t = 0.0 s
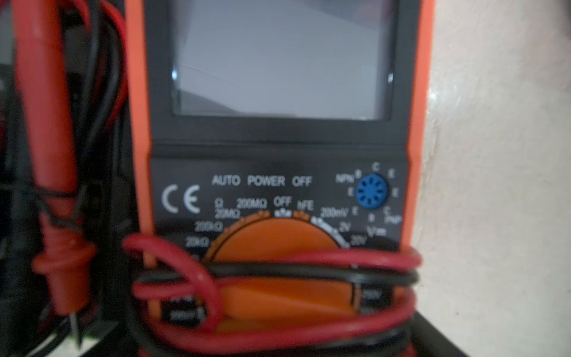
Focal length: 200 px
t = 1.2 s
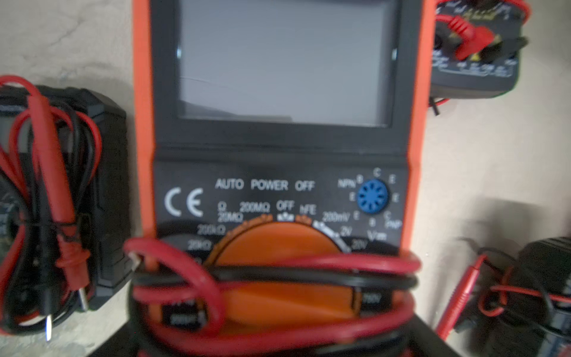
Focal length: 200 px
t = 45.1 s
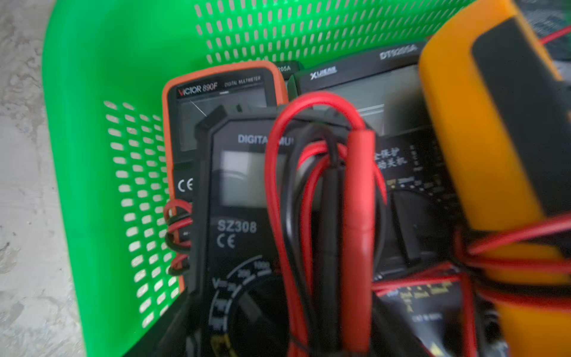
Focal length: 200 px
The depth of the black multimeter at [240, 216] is 7 cm.
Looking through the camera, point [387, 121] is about 11 cm away.
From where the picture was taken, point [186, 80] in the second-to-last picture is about 6 cm away.
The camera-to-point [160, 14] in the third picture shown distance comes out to 11 cm.
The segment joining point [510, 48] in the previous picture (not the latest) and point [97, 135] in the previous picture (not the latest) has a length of 25 cm.
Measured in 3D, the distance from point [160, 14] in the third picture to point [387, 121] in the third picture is 13 cm.
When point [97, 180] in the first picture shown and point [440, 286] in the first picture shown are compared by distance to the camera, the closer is point [97, 180] in the first picture shown.
